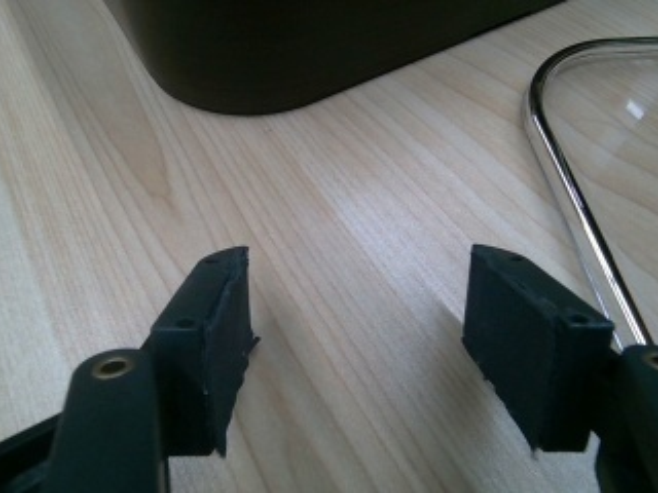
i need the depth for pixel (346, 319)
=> 4.3 inches
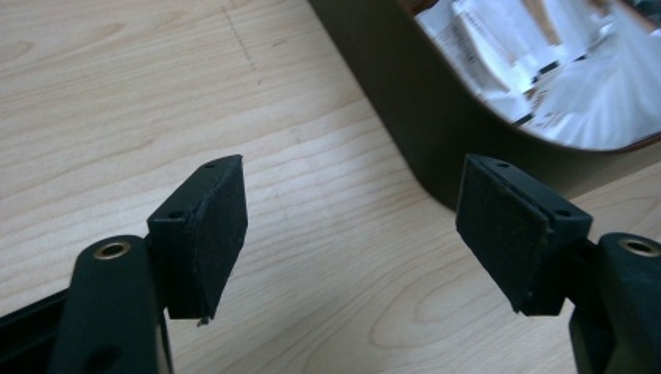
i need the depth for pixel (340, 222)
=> 6.2 inches
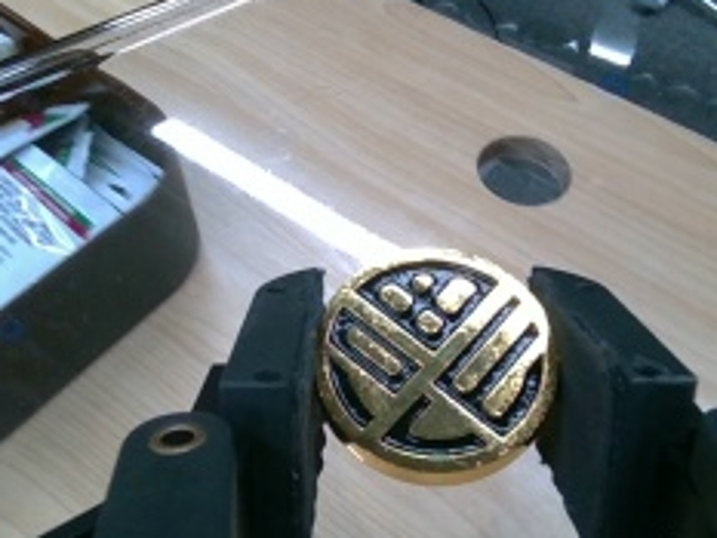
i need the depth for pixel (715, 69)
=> 56.5 inches
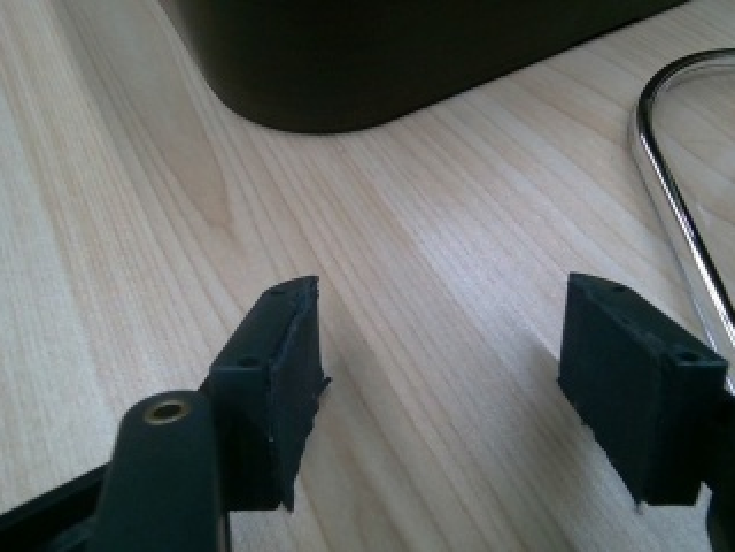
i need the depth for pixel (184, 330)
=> 4.6 inches
